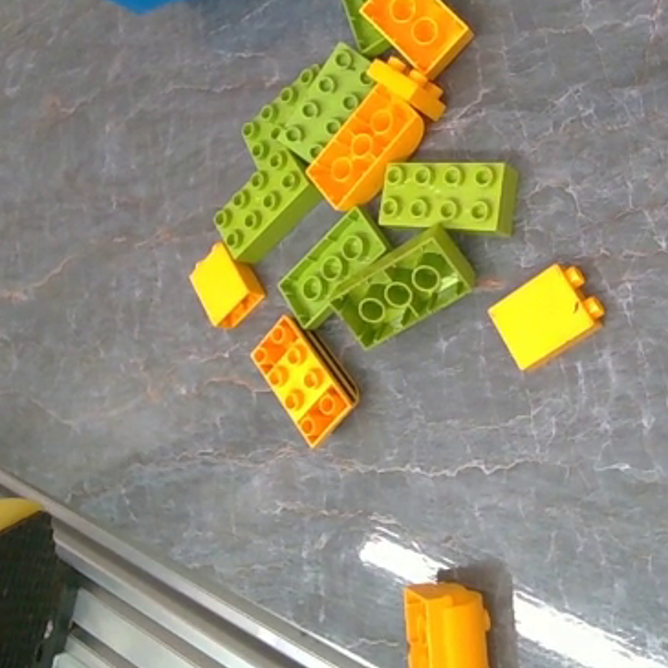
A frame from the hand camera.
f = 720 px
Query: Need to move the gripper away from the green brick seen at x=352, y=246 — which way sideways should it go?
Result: Right
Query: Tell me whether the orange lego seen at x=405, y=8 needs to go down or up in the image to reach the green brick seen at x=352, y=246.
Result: Down
